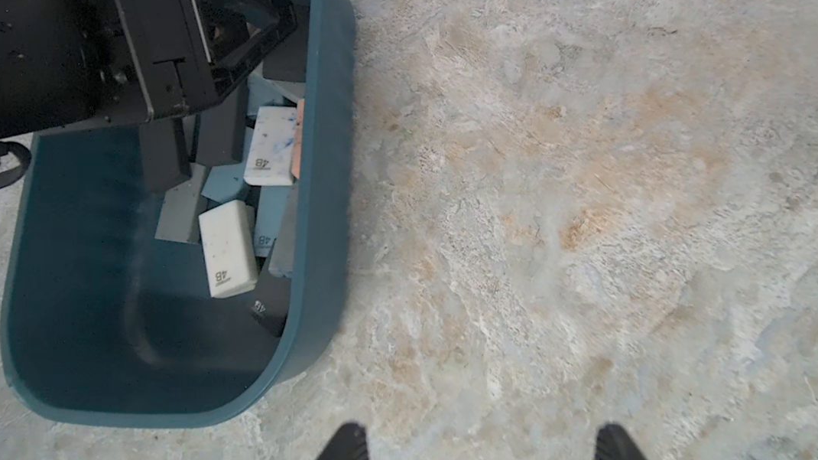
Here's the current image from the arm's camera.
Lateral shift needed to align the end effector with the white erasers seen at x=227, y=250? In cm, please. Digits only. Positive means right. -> -14.0
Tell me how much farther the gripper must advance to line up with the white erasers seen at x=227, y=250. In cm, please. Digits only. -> 16.5
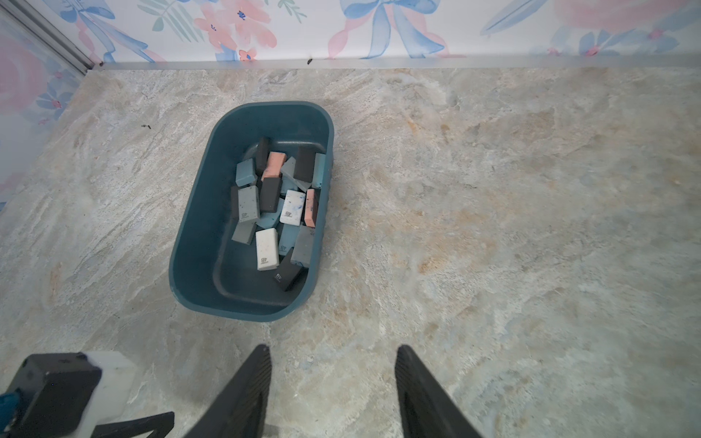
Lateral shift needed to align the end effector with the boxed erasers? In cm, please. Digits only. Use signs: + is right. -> -8.3
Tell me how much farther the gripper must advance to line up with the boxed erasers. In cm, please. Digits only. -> 19.0
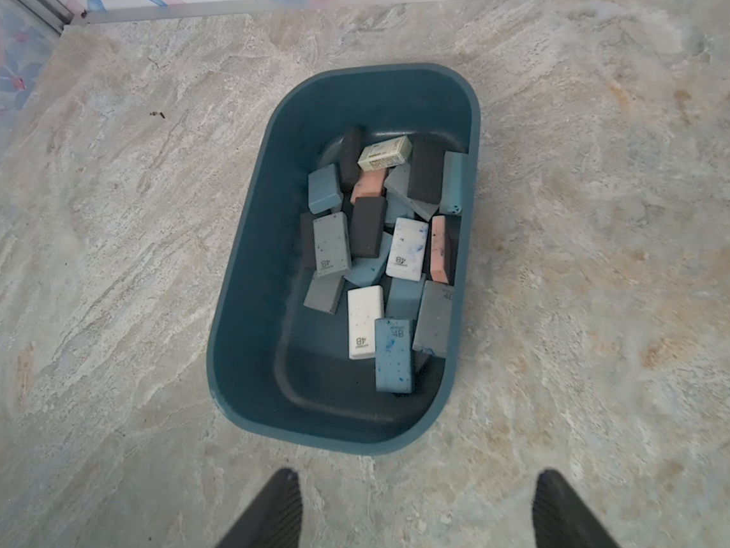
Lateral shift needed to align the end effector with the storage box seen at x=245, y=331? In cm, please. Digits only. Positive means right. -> -12.4
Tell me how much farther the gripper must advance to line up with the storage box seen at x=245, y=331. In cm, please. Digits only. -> 18.4
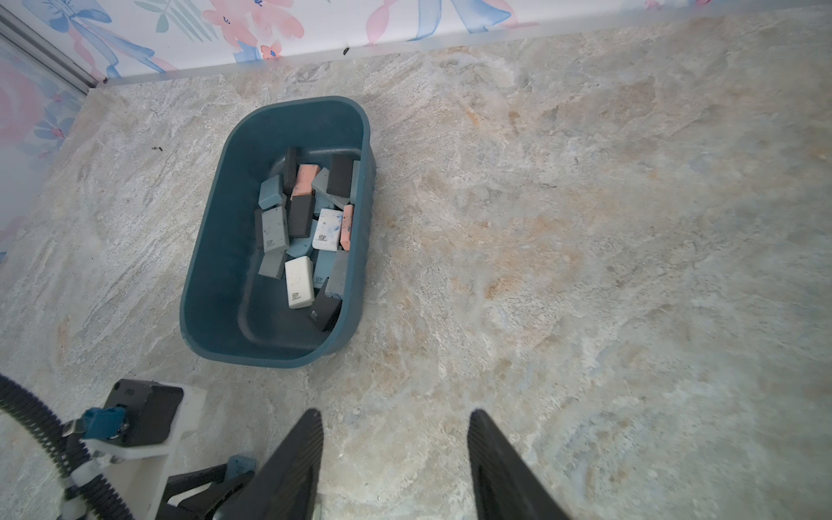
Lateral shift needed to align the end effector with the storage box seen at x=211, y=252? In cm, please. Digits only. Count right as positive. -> -18.6
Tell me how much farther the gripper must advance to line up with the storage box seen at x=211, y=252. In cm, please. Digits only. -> 19.9
